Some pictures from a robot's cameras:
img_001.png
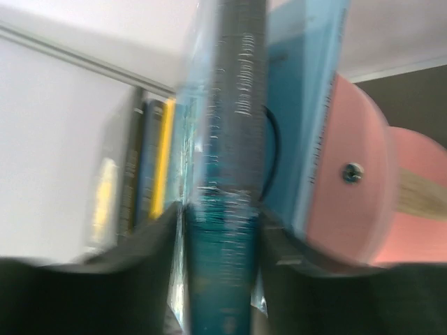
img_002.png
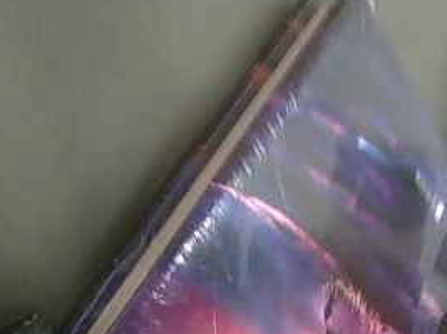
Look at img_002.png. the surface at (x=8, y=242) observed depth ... 14.1 cm
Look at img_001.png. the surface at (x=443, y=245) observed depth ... 24.2 cm
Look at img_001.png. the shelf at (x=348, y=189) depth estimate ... 14.9 cm
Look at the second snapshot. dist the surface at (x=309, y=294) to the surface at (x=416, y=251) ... 5.2 cm
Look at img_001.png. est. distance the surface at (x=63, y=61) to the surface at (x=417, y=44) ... 78.0 cm
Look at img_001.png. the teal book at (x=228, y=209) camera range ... 10.6 cm
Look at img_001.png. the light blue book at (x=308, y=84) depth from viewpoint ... 13.5 cm
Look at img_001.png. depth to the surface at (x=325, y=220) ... 15.2 cm
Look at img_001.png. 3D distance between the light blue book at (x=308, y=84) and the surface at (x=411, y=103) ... 43.4 cm
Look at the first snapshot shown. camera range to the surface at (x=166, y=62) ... 67.0 cm
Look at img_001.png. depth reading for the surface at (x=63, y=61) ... 70.3 cm
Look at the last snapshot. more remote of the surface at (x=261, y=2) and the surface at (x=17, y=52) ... the surface at (x=261, y=2)
